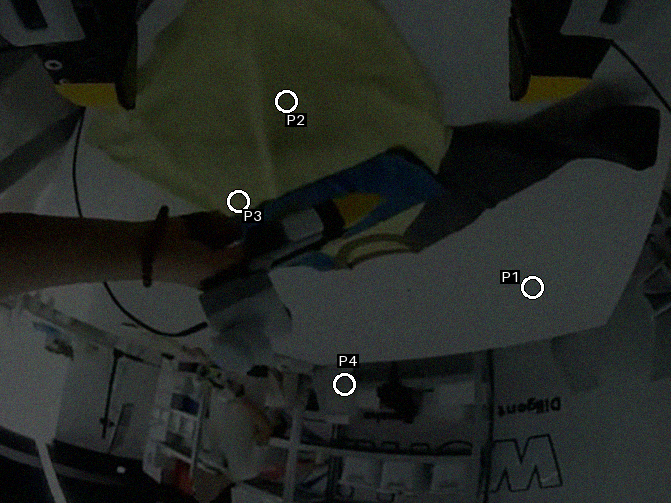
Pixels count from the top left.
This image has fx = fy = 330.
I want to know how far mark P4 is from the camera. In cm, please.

218.5

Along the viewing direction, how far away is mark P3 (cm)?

41.4

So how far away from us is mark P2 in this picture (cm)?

27.5

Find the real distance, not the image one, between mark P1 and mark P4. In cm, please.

186.3

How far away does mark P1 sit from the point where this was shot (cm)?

57.1

